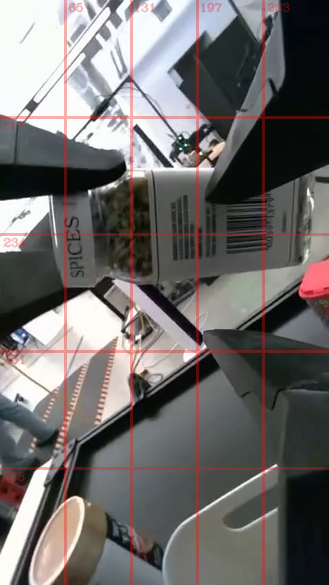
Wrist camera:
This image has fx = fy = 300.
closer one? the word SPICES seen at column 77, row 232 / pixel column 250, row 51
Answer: word SPICES seen at column 77, row 232
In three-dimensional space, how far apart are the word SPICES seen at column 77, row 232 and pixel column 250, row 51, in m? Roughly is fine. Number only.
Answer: 4.2
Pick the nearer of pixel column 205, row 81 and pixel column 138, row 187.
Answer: pixel column 138, row 187
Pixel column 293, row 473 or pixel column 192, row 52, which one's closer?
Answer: pixel column 293, row 473
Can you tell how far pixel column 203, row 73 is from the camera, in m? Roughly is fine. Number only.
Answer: 3.3
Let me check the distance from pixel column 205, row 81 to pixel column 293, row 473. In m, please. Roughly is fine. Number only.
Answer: 4.1
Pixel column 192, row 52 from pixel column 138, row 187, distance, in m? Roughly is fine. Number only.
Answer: 4.0
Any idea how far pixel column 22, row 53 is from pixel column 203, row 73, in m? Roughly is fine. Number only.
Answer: 1.9
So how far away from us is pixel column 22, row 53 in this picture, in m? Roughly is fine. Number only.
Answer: 2.8
